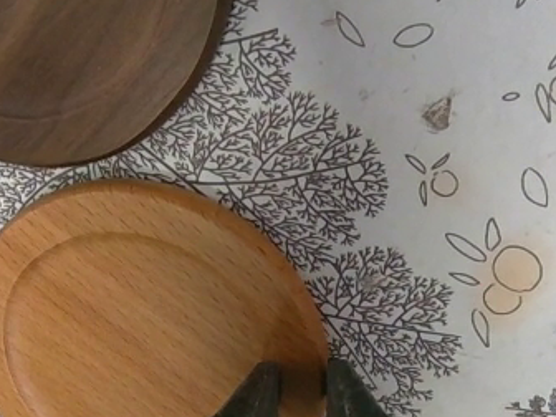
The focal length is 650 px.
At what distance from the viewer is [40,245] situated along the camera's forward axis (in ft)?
0.491

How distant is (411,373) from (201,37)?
0.283 feet

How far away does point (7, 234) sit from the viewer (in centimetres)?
15.0

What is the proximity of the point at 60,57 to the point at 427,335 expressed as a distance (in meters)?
0.097

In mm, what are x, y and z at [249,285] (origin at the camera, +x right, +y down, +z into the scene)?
(-6, 17, 143)

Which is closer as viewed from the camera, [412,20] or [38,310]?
[412,20]

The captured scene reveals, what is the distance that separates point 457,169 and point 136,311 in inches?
3.09

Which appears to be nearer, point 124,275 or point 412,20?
point 412,20

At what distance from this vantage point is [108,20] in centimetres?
13.2

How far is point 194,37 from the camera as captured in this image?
12.9cm

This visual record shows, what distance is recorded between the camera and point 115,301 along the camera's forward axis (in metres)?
0.151

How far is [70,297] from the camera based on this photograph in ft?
0.502

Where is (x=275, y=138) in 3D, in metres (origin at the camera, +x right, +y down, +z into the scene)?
(0.000, -0.014, 0.138)

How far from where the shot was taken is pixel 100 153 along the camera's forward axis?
5.53 inches

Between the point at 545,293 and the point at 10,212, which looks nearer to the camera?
the point at 545,293

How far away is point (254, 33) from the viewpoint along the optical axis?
13.3 centimetres

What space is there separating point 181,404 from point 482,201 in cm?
8.5

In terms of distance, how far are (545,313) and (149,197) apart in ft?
0.292

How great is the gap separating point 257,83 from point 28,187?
0.060 metres

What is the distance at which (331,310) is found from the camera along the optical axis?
0.483 ft

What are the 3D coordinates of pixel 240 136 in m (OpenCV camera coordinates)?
(-0.008, -0.015, 0.140)
